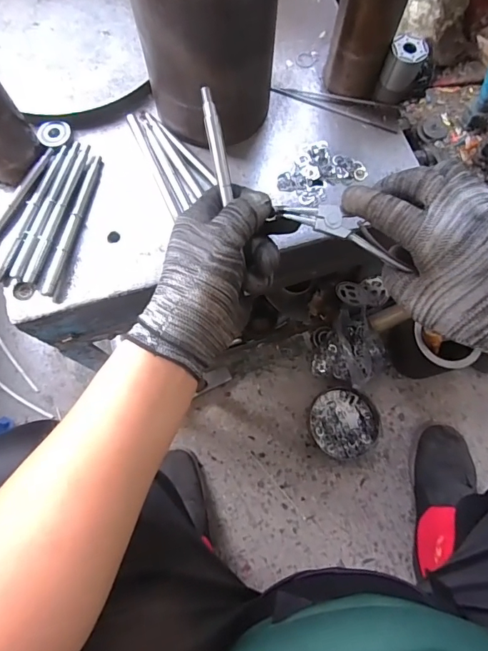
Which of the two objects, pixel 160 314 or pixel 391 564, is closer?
pixel 160 314

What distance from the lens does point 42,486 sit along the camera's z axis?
0.293 m

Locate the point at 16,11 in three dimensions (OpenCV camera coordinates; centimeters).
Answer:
(-27.9, -38.5, 50.4)

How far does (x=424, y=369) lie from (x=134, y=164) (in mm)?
660

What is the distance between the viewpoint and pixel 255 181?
1.537ft

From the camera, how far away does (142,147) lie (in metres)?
0.468

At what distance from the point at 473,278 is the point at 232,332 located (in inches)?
6.65

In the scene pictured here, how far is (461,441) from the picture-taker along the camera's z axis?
0.796 metres

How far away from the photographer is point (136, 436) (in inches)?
11.89

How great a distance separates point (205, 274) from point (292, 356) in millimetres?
582

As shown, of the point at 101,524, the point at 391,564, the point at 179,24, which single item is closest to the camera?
the point at 101,524

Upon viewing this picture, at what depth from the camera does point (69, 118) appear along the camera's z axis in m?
0.480

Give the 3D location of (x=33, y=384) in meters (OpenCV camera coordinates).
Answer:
(-0.400, 0.109, 0.848)

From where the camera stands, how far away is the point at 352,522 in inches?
31.48

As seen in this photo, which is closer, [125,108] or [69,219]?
[69,219]

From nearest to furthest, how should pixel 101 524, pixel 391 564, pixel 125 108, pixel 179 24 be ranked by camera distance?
pixel 101 524
pixel 179 24
pixel 125 108
pixel 391 564

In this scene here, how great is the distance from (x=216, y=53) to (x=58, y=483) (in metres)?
0.354

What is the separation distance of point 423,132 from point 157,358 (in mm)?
507

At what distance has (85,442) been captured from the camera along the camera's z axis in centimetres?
29.9

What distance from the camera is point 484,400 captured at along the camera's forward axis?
0.847 meters

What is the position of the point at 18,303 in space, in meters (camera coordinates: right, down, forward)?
(-0.225, -0.024, 0.437)

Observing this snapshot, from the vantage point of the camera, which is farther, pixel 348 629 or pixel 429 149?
pixel 429 149

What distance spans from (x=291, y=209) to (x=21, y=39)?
422mm
